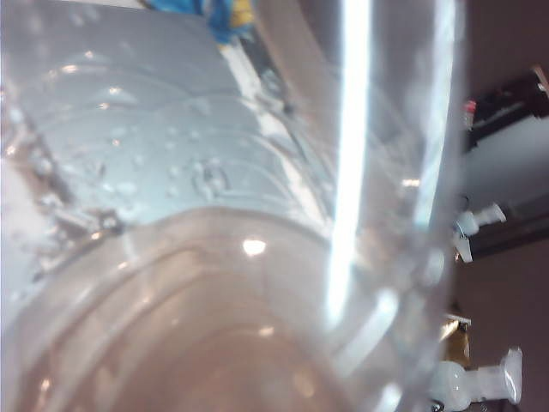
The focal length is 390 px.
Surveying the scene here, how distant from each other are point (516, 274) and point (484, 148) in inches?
6.99

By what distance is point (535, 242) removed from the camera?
49.9cm

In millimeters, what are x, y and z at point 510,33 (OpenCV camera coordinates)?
(259, -192, 438)

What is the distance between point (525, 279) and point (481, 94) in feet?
0.82

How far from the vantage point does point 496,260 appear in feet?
1.74

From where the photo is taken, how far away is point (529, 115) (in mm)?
455

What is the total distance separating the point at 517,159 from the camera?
47.8 cm

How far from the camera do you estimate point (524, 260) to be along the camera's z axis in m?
0.51

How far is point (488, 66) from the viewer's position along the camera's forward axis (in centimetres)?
46.0

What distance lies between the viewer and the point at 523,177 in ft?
1.58

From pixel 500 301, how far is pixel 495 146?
22.0 centimetres

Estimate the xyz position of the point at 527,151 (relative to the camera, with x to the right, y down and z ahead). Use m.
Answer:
(0.297, -0.064, 0.470)

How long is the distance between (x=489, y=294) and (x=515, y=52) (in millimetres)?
318

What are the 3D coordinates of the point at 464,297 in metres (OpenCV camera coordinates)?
(0.254, 0.127, 0.538)

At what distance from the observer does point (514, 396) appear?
1.080ft

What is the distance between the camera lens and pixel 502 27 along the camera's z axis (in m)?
0.44
